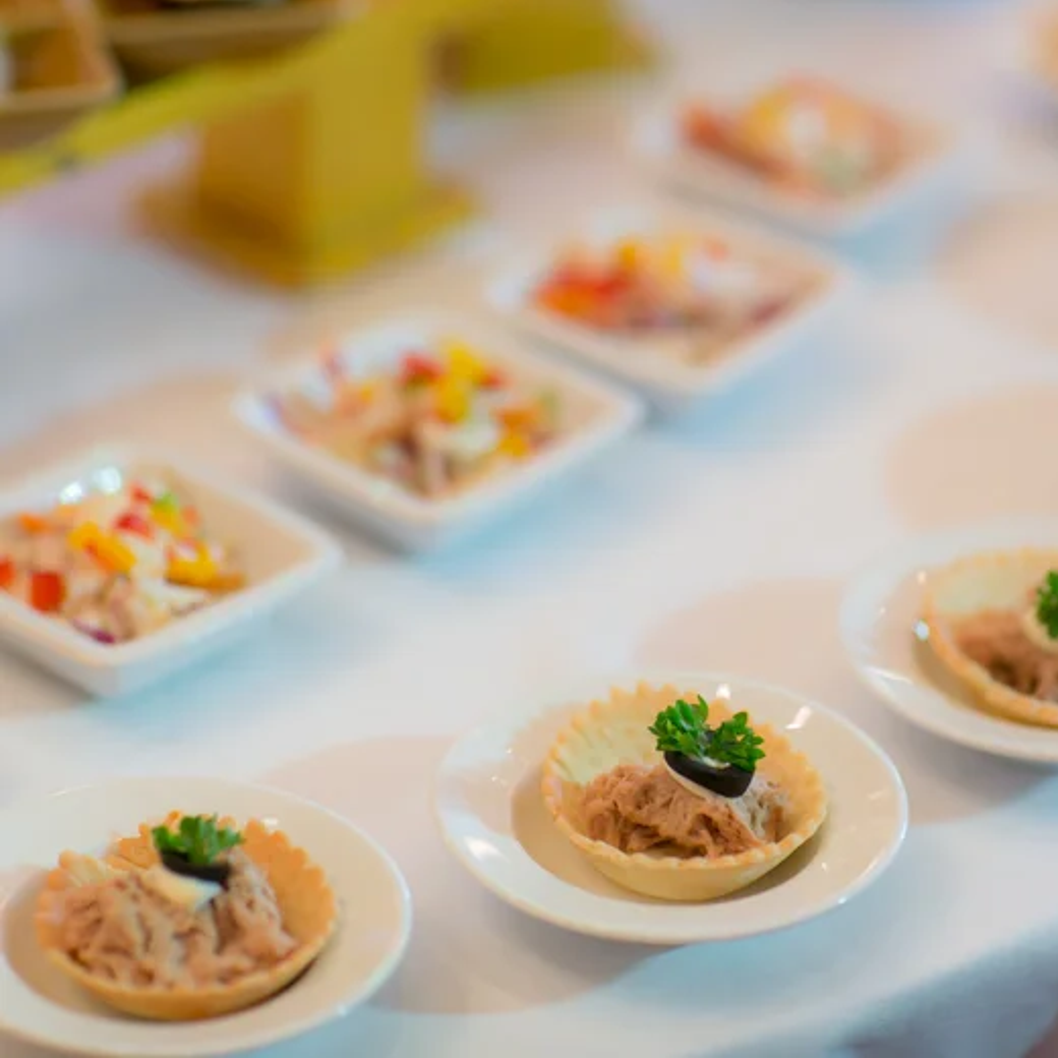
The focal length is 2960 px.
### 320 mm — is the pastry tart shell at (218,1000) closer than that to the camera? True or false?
False.

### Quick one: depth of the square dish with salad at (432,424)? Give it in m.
0.918 m.

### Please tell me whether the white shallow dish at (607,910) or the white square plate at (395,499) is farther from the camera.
The white square plate.

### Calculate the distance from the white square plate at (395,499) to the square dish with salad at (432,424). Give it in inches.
1.5 in.

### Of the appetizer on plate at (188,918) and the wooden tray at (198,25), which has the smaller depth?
The appetizer on plate.

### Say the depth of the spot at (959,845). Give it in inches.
31.2 in.

